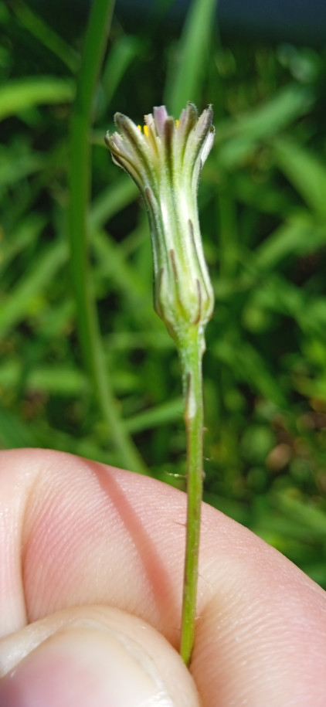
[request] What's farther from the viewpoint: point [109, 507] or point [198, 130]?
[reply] For point [109, 507] versus point [198, 130], the deeper object is point [109, 507].
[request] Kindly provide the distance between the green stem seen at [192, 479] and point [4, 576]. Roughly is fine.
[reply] The green stem seen at [192, 479] and point [4, 576] are 4 centimeters apart.
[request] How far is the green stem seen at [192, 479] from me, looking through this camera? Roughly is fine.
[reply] The estimated depth of the green stem seen at [192, 479] from the camera is 8 centimeters.
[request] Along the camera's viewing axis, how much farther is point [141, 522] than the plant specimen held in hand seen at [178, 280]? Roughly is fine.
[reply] Behind the plant specimen held in hand seen at [178, 280], at a greater camera distance, sits point [141, 522], by 2 centimeters.
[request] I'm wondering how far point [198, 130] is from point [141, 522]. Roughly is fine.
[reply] The estimated distance from point [198, 130] to point [141, 522] is 4 centimeters.
